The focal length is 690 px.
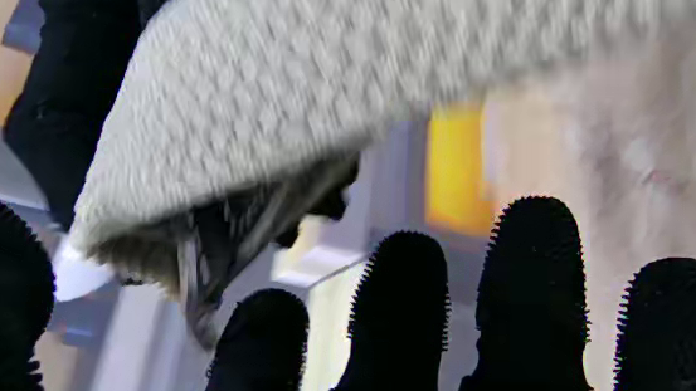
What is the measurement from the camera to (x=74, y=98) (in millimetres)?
194

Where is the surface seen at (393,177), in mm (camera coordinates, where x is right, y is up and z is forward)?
(38, 14, 585)

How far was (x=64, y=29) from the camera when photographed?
0.621 feet

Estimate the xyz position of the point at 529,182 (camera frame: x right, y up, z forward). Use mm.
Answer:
(138, 9, 532)

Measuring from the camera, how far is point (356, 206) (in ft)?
1.824

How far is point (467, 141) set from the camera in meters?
0.632

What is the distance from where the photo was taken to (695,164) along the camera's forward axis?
1.049 ft

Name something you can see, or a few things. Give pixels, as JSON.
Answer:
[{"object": "strap", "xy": [500, 4]}]

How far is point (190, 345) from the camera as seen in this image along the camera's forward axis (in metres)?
0.456

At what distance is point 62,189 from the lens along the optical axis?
0.619 feet

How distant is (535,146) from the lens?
1.750 ft
